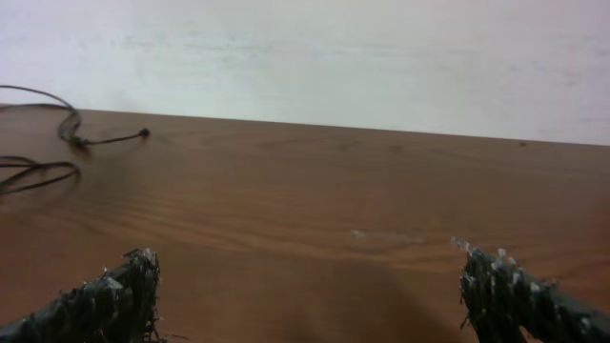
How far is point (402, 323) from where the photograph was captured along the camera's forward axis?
0.857 feet

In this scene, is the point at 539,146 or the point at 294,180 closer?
the point at 294,180

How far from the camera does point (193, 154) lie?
1.658 ft

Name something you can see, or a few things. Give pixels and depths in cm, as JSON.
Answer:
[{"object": "white wall", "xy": [305, 48], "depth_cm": 54.9}]

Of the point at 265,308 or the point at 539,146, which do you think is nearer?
the point at 265,308

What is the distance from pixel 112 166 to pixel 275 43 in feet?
1.110

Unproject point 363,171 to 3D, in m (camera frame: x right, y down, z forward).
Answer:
(0.094, 0.003, 0.472)

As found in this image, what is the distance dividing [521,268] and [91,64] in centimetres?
78.2

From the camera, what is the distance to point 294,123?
62.0cm

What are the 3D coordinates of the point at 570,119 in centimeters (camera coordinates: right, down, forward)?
(48.2, -9.1, 55.0)

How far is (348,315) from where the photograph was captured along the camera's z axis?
26.6cm

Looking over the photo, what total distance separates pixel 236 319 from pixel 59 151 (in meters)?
0.454

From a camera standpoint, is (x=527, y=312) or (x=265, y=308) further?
(x=265, y=308)

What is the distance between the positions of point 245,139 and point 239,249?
0.269 m

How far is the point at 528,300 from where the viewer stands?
2.66 inches

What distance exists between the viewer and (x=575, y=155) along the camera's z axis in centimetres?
52.8

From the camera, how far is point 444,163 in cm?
49.7

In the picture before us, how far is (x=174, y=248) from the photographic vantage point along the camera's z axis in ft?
1.084
